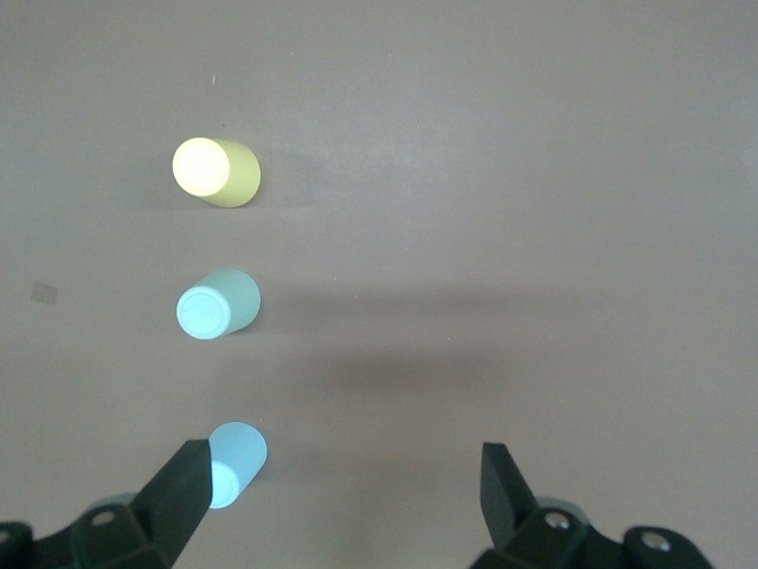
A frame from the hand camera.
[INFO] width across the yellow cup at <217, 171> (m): 0.063
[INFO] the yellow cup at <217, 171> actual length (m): 0.097
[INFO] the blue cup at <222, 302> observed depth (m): 0.465
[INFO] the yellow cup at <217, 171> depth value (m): 0.446
